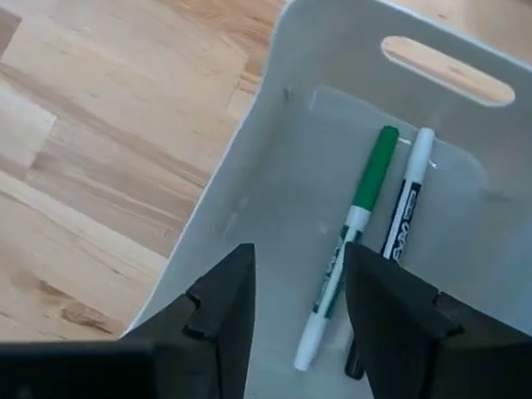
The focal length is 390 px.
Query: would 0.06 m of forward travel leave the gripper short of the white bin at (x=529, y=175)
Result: Yes.
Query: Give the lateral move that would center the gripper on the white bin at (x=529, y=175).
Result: Right by 0.117 m.
